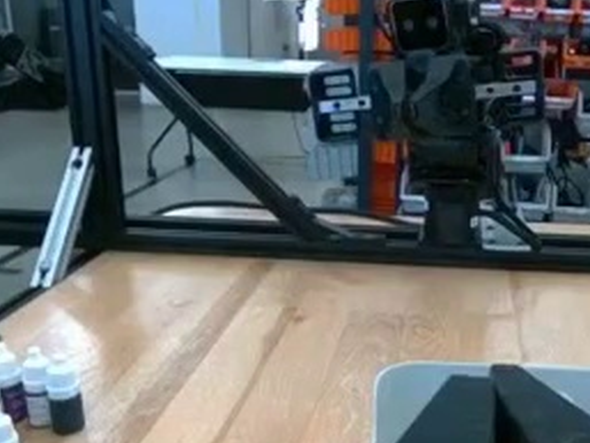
camera-to-spot at x=581, y=12 distance	210.1 cm
camera range gap the spot at x=24, y=60 over the spot at x=60, y=210	40.3 cm
farthest of the spot at x=398, y=10 and the spot at x=152, y=228	the spot at x=152, y=228
the spot at x=389, y=246 depth from viewpoint	74.6 cm
the spot at x=352, y=255 distance to camera	75.7 cm
line length the spot at x=581, y=12 to the spot at x=152, y=228	172.2 cm
